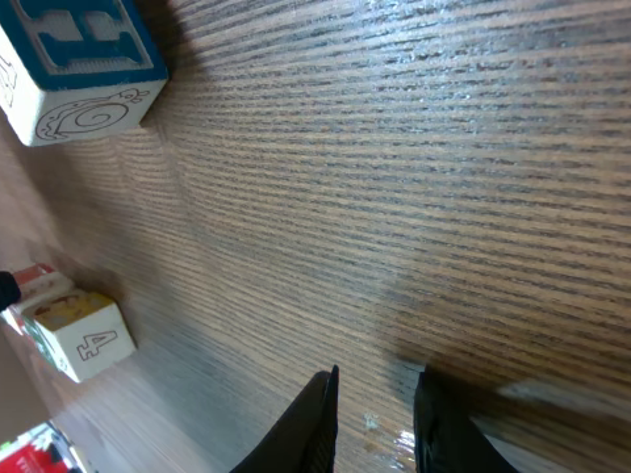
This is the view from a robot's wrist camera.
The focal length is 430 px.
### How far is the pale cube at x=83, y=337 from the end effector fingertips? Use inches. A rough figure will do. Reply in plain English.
The separation between the fingertips and the pale cube at x=83, y=337 measures 7 inches.

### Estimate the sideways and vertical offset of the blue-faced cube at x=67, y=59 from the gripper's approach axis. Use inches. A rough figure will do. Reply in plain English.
The sideways and vertical offset from the gripper's axis to the blue-faced cube at x=67, y=59 is 3 inches to the left and 3 inches up.

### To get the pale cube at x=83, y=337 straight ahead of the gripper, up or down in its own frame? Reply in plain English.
To aim directly at the pale cube at x=83, y=337, the end effector must shift, in its own frame, down.

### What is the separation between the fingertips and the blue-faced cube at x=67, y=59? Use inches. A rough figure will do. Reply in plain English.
The blue-faced cube at x=67, y=59 sits 4 inches from the gripper's fingertips.

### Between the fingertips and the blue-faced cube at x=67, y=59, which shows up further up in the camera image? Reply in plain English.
In the camera image, the blue-faced cube at x=67, y=59 appears further up.

